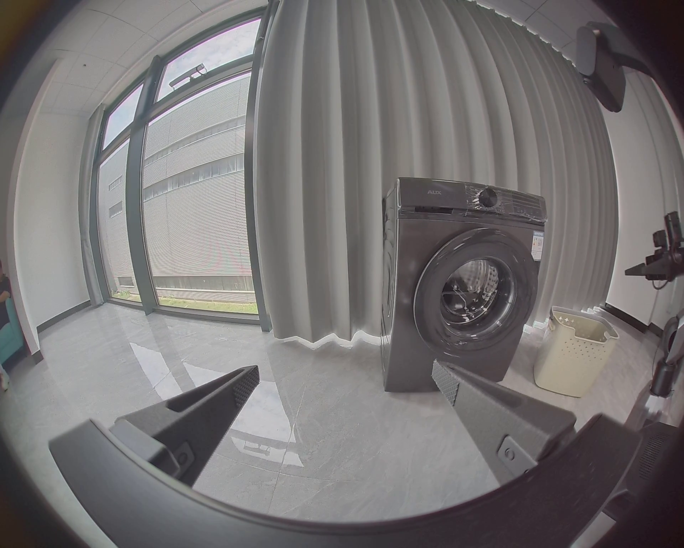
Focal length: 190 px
Q1. Is it the case that the surface at (419, 180) lies farther from the camera than the machine at pixel (462, 286)? Format: JSON
A1. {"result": false}

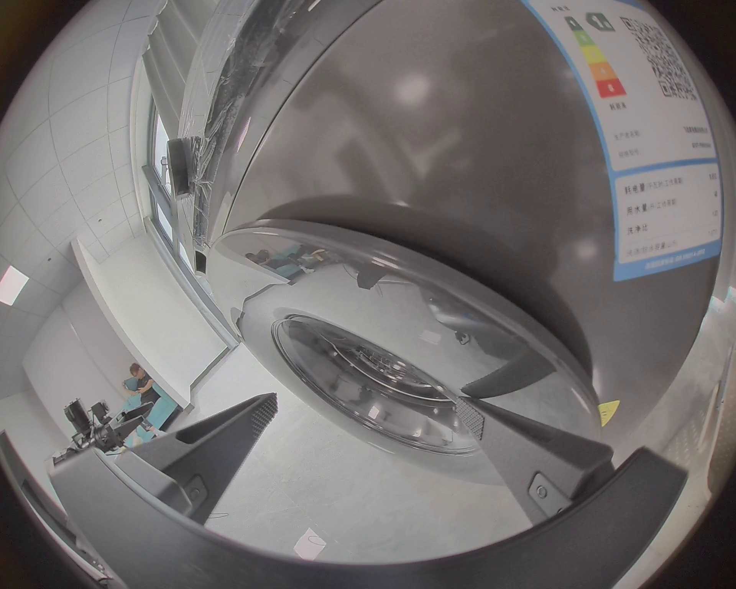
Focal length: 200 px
Q2. Is it the case that the surface at (501, 268) lies farther from the camera than the surface at (200, 291)? Format: JSON
A2. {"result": false}

